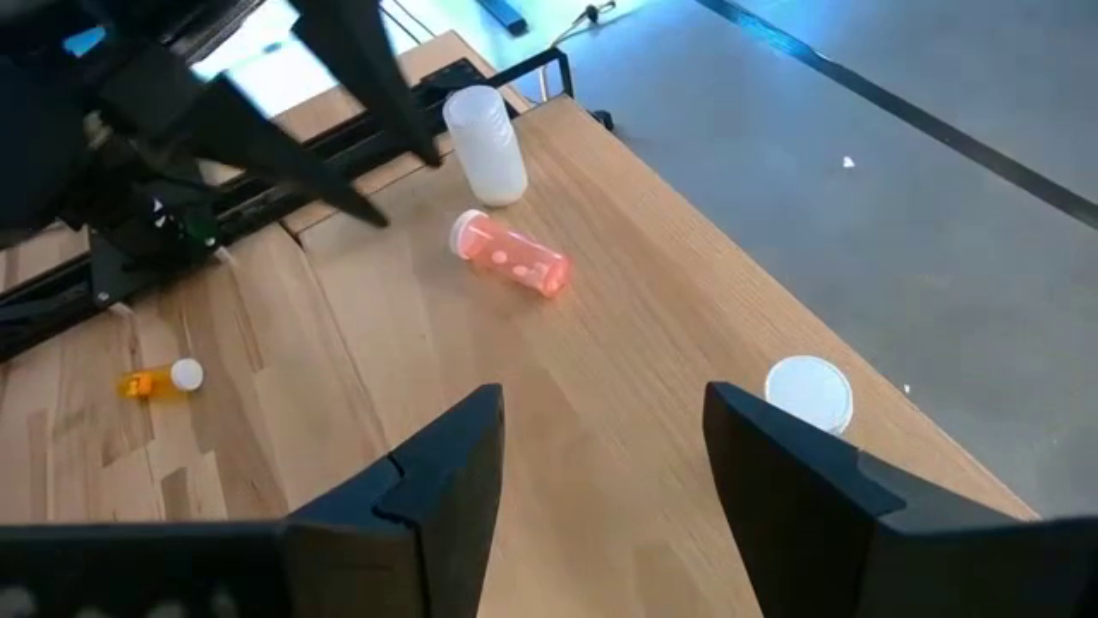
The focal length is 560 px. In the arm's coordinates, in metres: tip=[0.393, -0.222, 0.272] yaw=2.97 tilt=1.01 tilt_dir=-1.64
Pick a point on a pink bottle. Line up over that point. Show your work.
Pink bottle: at (510, 254)
Going straight down, the gripper lands at: (646, 556)
Offset right in the image ≈ -0.059 m
Offset up in the image ≈ 0.153 m
Image right, in the arm's axes = (cos(yaw), sin(yaw)) = (cos(2.97), sin(2.97)) = (-0.985, 0.171)
Image up, in the arm's axes = (-sin(yaw), cos(yaw)) = (-0.171, -0.985)
Move = offset right × image right + offset up × image up = -0.059 × (-0.985, 0.171) + 0.153 × (-0.171, -0.985) = (0.032, -0.161) m
Goal = tip + move = (0.393, -0.222) + (0.032, -0.161) = (0.425, -0.383) m
Length of the move = √(0.032² + (-0.161)²) = 0.164 m
Lined up to begin with (within 0.02 m)? 0.164 ≥ 0.02, so no
